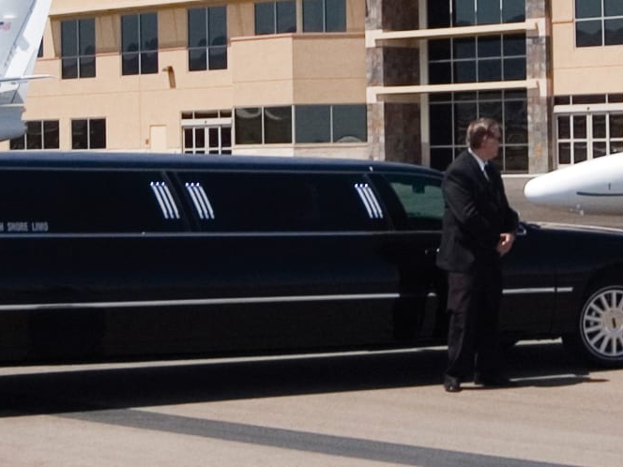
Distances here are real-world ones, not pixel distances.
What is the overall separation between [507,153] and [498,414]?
50174 millimetres

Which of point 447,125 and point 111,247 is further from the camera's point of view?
point 447,125

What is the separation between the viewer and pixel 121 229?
32.7 ft

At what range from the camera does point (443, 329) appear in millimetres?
10834

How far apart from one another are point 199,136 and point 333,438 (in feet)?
180

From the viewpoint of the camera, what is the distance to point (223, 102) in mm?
62263

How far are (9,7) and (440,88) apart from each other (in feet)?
67.6

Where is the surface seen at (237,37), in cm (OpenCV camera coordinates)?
(-230, -613, 6164)

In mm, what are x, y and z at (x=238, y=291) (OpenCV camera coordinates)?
(-373, 296, 10130)

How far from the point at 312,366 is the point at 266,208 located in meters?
1.65

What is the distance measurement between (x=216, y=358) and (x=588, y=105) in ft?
153

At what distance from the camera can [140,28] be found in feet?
211

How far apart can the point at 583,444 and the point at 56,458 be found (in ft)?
7.35

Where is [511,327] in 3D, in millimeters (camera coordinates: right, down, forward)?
(1111, 523, 10969)

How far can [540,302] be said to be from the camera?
11.1m

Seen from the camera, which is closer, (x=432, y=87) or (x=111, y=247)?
(x=111, y=247)

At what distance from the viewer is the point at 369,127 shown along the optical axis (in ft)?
198

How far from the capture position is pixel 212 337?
33.1 ft

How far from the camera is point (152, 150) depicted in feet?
217

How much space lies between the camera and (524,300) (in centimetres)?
1099

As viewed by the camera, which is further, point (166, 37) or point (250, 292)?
point (166, 37)
